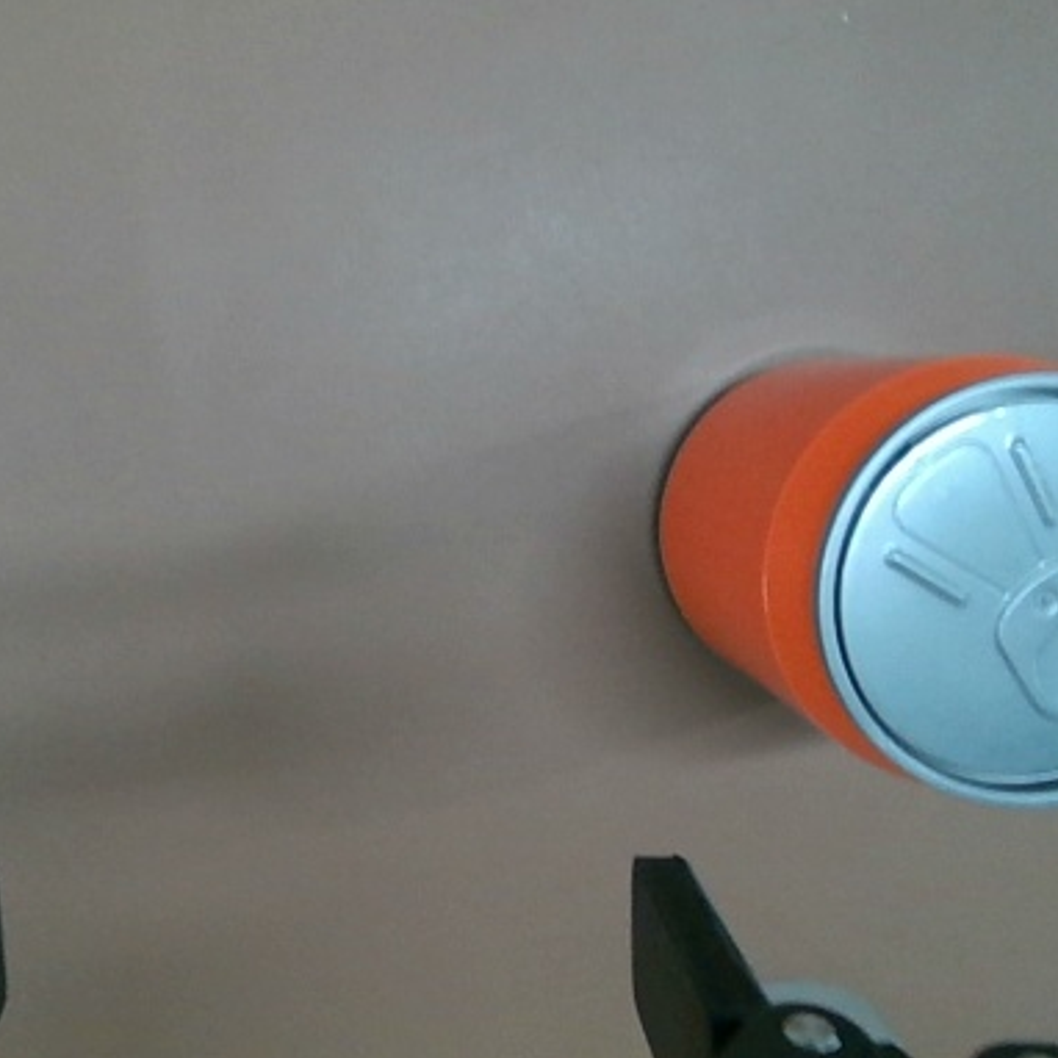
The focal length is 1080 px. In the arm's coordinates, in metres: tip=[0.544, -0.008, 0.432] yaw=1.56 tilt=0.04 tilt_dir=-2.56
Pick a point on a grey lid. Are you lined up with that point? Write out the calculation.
Grey lid: at (1037, 591)
Going straight down, the gripper lands at: (378, 525)
Gap right in the picture ≈ 0.254 m
Gap up in the picture ≈ -0.004 m
Picture right, in the arm's axes = (cos(yaw), sin(yaw)) = (cos(1.56), sin(1.56)) = (0.011, 1.000)
Picture up, in the arm's axes = (-sin(yaw), cos(yaw)) = (-1.000, 0.011)
Move = gap right * picture right + gap up * picture up = 0.254 * (0.011, 1.000) + (-0.004) * (-1.000, 0.011) = (0.007, 0.254) m
Goal = tip + move = (0.544, -0.008) + (0.007, 0.254) = (0.551, 0.246) m
Distance to move = sqrt(0.007^2 + 0.254^2) = 0.254 m
Lined up (within 0.02 m)? 0.254 >= 0.02, so no
